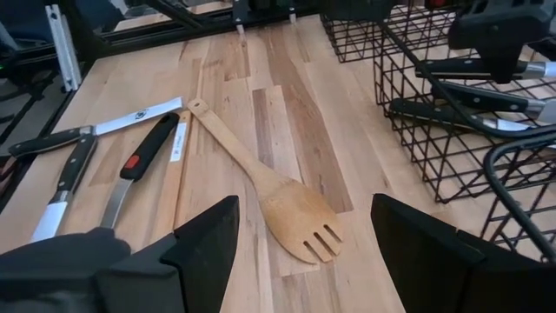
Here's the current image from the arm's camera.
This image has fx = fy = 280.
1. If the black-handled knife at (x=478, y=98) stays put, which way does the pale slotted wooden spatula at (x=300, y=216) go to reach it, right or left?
right
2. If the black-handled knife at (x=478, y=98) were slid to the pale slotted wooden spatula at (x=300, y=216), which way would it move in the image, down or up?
down
